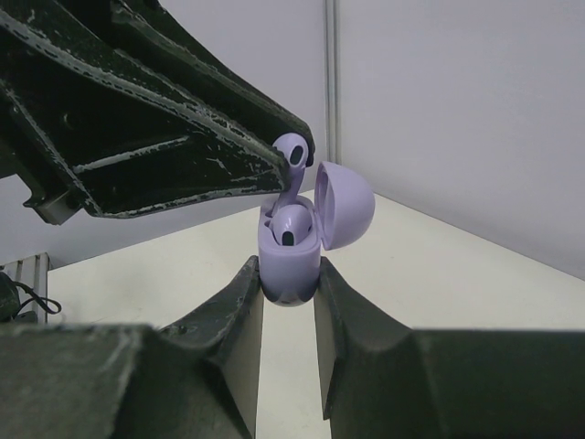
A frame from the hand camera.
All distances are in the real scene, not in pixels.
Length of the straight line joining the spot at (489, 28) and the spot at (339, 219)? Reply in plain English.

Roughly 630 mm.

Length of the straight line joining the spot at (298, 225) and the spot at (178, 279)? Reply in plain English.

Roughly 536 mm.

Length of the straight line joining the spot at (17, 66) and the spot at (285, 205)? Reply in plain English.

Roughly 94 mm.

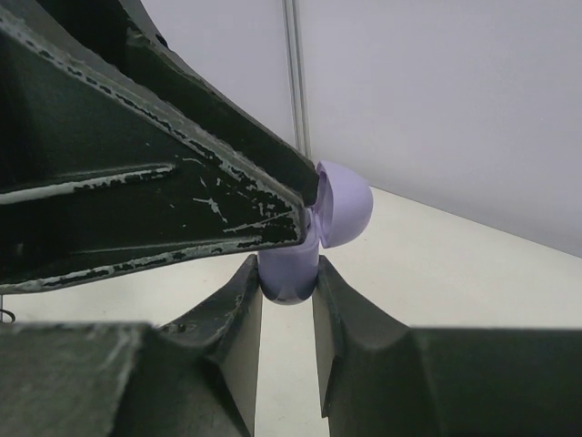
Length of the straight line joining the spot at (554, 116) and the spot at (97, 92)? Reply in plain English.

Roughly 599 mm.

Length of the straight line joining the spot at (275, 329) and the spot at (156, 347)? Reply in plain English.

Roughly 423 mm.

Length of the straight line joining the spot at (208, 23) and the spot at (35, 73)? Reply in plain English.

Roughly 777 mm.

